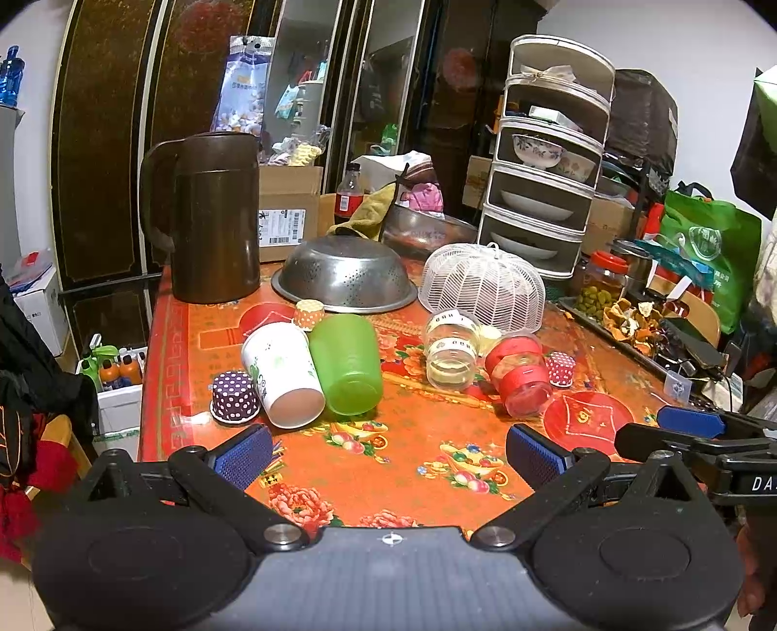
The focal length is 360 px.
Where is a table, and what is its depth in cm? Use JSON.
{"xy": [417, 437], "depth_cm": 32.8}
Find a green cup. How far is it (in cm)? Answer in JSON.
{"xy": [346, 370], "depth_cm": 31.0}
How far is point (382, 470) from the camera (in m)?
0.288
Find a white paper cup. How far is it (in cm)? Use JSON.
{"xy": [284, 373], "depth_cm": 29.0}
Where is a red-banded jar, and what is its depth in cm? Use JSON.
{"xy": [519, 375], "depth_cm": 34.5}
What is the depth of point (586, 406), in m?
0.404
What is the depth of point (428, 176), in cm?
73.0
